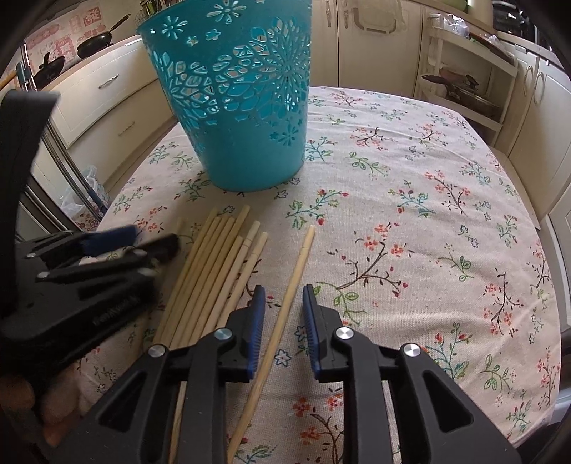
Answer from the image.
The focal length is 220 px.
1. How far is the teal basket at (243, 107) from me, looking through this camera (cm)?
roughly 11.4 centimeters
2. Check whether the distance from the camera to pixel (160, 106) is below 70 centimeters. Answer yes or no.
no
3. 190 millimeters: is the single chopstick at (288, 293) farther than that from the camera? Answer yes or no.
no
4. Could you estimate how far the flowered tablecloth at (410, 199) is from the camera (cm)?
roughly 16.0 centimeters
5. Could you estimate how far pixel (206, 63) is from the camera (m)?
roughly 0.083 meters
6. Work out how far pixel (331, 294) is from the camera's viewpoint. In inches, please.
roughly 4.9 inches
